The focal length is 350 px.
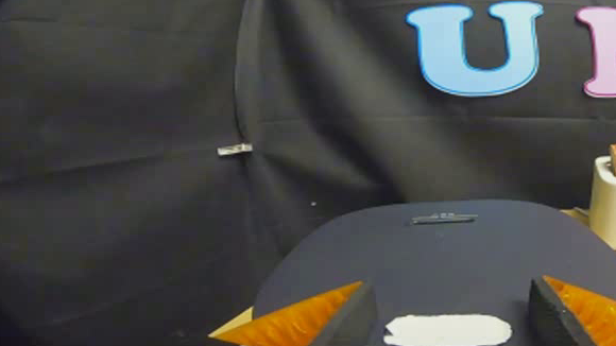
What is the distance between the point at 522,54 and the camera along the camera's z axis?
2.026ft

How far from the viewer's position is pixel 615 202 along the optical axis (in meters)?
0.359

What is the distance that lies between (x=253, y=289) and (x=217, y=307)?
0.156m

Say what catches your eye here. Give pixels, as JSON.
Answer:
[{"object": "rice cooker", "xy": [452, 286]}]

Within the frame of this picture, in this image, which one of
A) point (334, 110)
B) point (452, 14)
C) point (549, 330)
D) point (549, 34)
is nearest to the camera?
point (549, 330)

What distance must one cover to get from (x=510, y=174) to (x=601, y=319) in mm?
744

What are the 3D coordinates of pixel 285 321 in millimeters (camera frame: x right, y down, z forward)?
(-14, 62, 120)

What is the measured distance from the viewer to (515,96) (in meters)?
0.651

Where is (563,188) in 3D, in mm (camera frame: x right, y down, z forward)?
(600, 48, 636)

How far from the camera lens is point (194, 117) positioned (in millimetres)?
910

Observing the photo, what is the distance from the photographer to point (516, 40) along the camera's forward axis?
0.616 m

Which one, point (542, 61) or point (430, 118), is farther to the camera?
point (430, 118)

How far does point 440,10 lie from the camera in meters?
0.697

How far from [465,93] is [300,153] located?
50.1cm

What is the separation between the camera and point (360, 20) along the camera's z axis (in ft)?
2.667

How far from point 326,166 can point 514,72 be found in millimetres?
576

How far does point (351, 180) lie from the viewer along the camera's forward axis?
0.938 m

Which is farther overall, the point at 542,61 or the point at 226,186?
the point at 226,186
